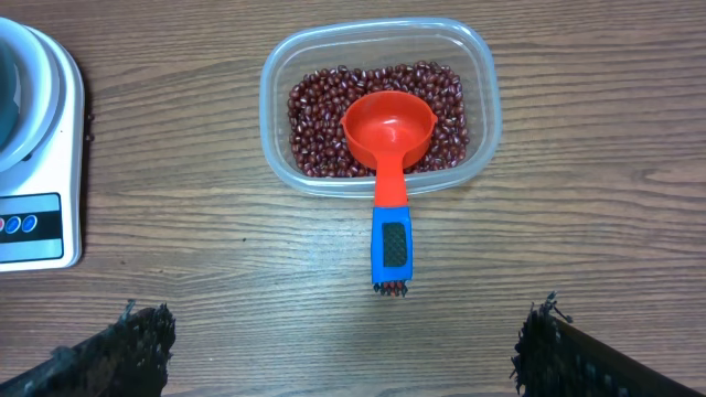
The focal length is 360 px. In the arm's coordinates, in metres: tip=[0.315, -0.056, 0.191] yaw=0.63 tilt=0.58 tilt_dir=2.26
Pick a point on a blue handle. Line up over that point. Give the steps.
Blue handle: pixel (391, 246)
Where the gripper would land: (360, 276)
Error right in the picture ~ 0.018 m
Error up in the picture ~ 0.023 m
Picture right, in the arm's axes = (cos(yaw), sin(yaw)) = (cos(0.63), sin(0.63)) = (0.808, 0.589)
Picture up, in the arm's axes = (-sin(yaw), cos(yaw)) = (-0.589, 0.808)
Move = error right * picture right + error up * picture up = 0.018 * (0.808, 0.589) + 0.023 * (-0.589, 0.808) = (0.001, 0.029) m
New position = tip + move = (0.315, -0.056) + (0.001, 0.029) = (0.316, -0.027) m
Distance to move = sqrt(0.001**2 + 0.029**2) = 0.029 m
Already lined up (within 0.02 m)? 0.029 >= 0.02, so no
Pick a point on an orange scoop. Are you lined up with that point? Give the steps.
Orange scoop: pixel (388, 120)
Where the gripper would land: (360, 276)
Error right in the picture ~ 0.022 m
Error up in the picture ~ 0.122 m
Picture right, in the arm's axes = (cos(yaw), sin(yaw)) = (cos(0.63), sin(0.63)) = (0.808, 0.589)
Picture up, in the arm's axes = (-sin(yaw), cos(yaw)) = (-0.589, 0.808)
Move = error right * picture right + error up * picture up = 0.022 * (0.808, 0.589) + 0.122 * (-0.589, 0.808) = (-0.054, 0.112) m
New position = tip + move = (0.315, -0.056) + (-0.054, 0.112) = (0.261, 0.056) m
Distance to move = sqrt((-0.054)**2 + 0.112**2) = 0.124 m
Lined up (within 0.02 m)? 0.124 >= 0.02, so no
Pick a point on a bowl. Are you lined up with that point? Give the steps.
Bowl: pixel (378, 43)
Where the gripper would land: (360, 276)
Error right in the picture ~ 0.014 m
Error up in the picture ~ 0.167 m
Picture right, in the arm's axes = (cos(yaw), sin(yaw)) = (cos(0.63), sin(0.63)) = (0.808, 0.589)
Picture up, in the arm's axes = (-sin(yaw), cos(yaw)) = (-0.589, 0.808)
Move = error right * picture right + error up * picture up = 0.014 * (0.808, 0.589) + 0.167 * (-0.589, 0.808) = (-0.087, 0.143) m
New position = tip + move = (0.315, -0.056) + (-0.087, 0.143) = (0.228, 0.087) m
Distance to move = sqrt((-0.087)**2 + 0.143**2) = 0.167 m
Lined up (within 0.02 m)? 0.167 >= 0.02, so no
